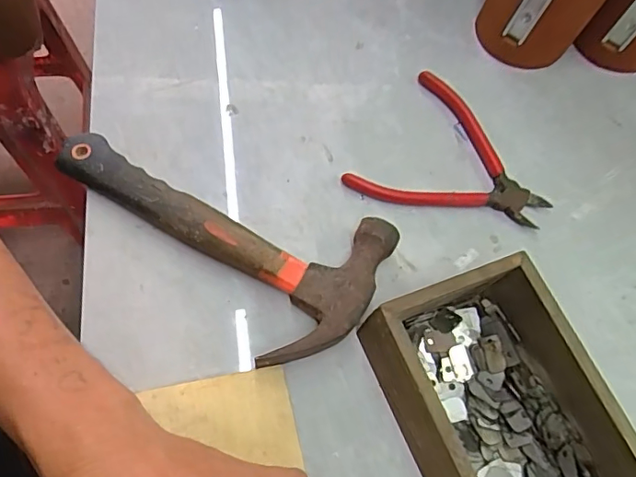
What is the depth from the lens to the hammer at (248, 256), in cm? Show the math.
Edge pixels: (56, 159), (387, 258)
Actual size parallel to the image plane: about 25.0 cm
Size in the image = sqrt((387 - 56)^2 + (258 - 159)^2) = 345 px
Focal length: about 520 px
Distance from the camera = focal length * actual size / size in the image = 520 * 25.0 / 345 = 37.7 cm
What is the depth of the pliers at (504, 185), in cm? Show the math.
Edge pixels: (342, 176), (551, 205)
Actual size parallel to the image plane: about 16.2 cm
Size in the image = sqrt((551 - 342)^2 + (205 - 176)^2) = 211 px
Distance from the camera = focal length * actual size / size in the image = 520 * 16.2 / 211 = 39.9 cm
